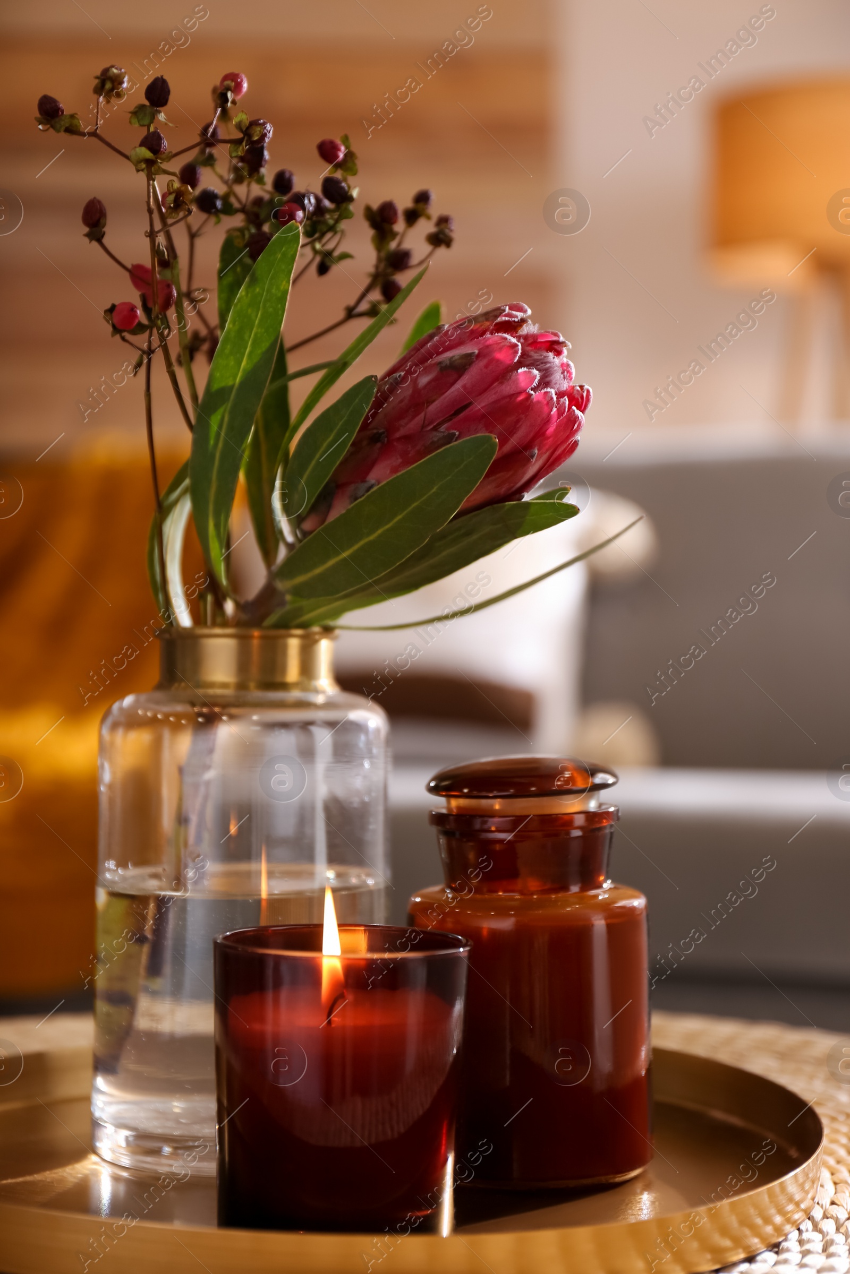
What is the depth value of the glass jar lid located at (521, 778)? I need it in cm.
About 69.7 cm
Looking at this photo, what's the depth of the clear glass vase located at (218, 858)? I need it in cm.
About 73.9 cm
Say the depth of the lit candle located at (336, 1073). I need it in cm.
About 62.6 cm
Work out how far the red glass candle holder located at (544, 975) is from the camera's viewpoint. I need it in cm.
About 69.1 cm
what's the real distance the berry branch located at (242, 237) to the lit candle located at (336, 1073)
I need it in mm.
About 344 mm
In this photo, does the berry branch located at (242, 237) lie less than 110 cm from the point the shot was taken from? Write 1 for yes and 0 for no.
1
